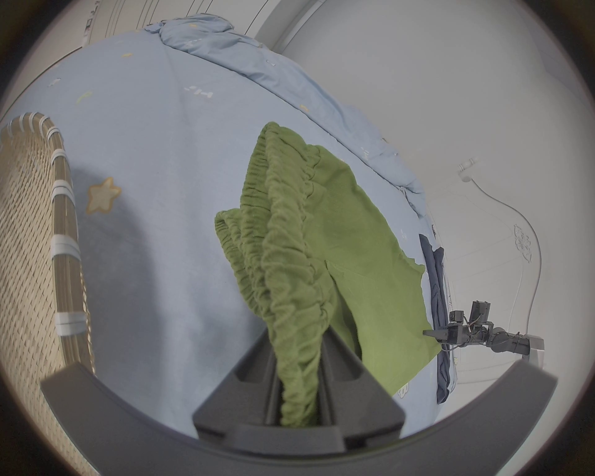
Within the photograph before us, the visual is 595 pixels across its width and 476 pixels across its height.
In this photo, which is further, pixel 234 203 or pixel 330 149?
pixel 330 149

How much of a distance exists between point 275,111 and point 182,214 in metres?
0.302

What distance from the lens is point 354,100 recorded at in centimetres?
102.4

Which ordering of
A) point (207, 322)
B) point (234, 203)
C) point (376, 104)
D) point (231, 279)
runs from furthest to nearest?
point (376, 104) > point (234, 203) > point (231, 279) > point (207, 322)

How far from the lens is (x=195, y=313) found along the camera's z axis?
4.00 inches

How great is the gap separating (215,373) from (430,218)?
1.396 m

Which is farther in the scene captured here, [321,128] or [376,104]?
[376,104]

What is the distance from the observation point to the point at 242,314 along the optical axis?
0.403 feet

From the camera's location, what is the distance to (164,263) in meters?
0.101

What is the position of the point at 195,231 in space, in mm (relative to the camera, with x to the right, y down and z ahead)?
(-88, -6, 124)

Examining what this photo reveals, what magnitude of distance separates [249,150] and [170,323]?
0.696 feet

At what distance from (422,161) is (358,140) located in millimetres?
1312

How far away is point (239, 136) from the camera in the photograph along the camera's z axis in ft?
0.641

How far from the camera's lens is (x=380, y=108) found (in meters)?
1.035

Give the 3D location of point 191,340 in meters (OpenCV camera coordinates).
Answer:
(-0.078, 0.076, 0.092)

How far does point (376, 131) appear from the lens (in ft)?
2.036

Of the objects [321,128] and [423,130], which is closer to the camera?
[321,128]

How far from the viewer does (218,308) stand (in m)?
0.113

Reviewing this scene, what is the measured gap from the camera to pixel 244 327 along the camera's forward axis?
0.119 metres

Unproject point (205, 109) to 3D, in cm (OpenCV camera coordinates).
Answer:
(-13.6, -19.1, 17.6)

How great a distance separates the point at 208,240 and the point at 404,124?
69.35 inches

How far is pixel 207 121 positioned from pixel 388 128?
161.8 cm

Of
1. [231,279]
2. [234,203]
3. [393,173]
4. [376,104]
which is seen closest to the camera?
[231,279]
